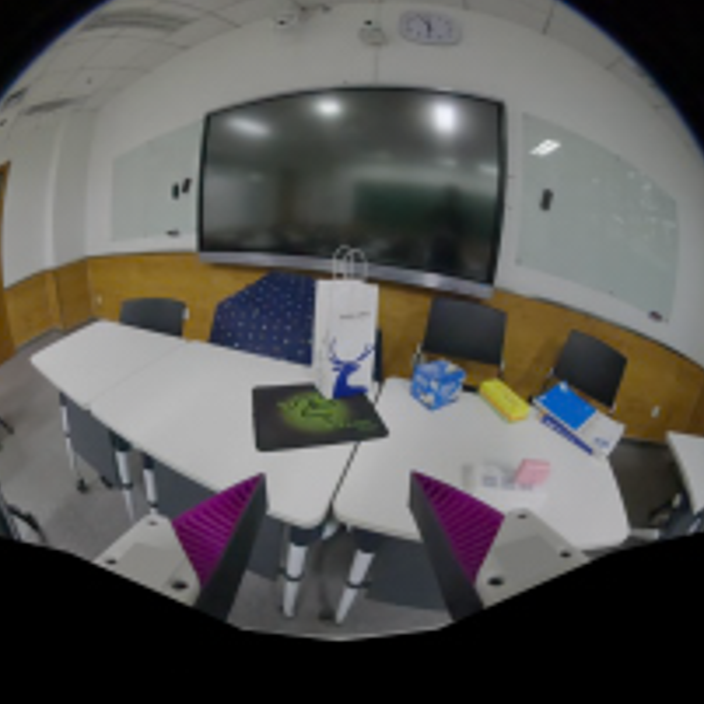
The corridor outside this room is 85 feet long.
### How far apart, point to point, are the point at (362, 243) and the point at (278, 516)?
58.3 in

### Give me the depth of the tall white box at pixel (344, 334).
28.5 in

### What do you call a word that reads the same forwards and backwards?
It is called a palindrome.

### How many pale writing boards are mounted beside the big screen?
There are two, one on each side.

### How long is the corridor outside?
85 feet

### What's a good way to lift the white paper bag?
Gently, by its handles

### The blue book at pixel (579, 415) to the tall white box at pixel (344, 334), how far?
29.8 in

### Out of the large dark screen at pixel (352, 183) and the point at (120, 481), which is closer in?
The point at (120, 481)

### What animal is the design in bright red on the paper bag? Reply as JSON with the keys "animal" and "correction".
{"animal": "deer", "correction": "The design is blue, not bright red."}

